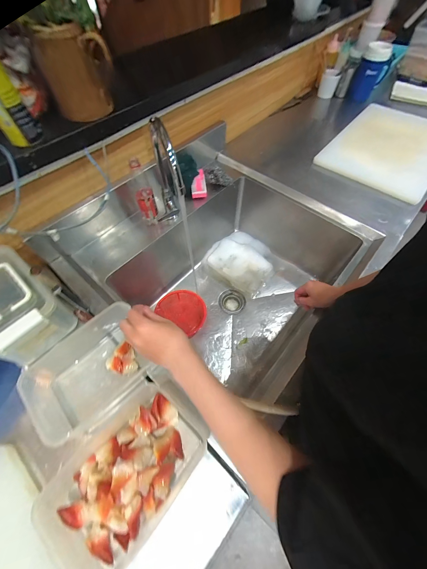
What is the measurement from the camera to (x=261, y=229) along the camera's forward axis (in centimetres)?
97.4

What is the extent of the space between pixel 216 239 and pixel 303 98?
0.891 m

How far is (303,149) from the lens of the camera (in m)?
1.374

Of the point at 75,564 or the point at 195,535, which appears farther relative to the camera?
the point at 195,535

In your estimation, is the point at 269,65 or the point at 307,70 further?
the point at 307,70

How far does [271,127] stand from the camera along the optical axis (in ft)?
3.806

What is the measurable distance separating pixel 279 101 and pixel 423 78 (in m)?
0.892

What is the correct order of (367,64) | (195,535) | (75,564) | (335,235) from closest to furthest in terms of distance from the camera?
(75,564) → (195,535) → (335,235) → (367,64)

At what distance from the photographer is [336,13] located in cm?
102.2

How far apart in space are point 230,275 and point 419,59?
165.5 centimetres

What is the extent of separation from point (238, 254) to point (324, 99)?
107.0 cm

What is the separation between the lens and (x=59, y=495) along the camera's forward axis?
1.275 feet

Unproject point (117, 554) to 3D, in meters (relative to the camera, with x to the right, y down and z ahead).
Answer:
(-0.158, 0.446, 0.376)

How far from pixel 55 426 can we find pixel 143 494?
20.8 cm

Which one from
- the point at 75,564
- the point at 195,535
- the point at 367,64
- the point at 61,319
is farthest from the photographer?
the point at 367,64

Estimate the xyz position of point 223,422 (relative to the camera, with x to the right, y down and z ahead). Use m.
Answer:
(0.014, 0.185, 0.306)

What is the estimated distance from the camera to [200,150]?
87.0 cm

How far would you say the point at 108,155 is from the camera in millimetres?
629

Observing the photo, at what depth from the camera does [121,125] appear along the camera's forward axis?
592 mm

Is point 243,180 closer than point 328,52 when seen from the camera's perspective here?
Yes

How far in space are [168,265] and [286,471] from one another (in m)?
0.768

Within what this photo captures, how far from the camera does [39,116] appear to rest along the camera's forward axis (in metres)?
0.516

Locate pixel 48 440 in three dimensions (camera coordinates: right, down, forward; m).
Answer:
(-0.291, 0.275, 0.401)
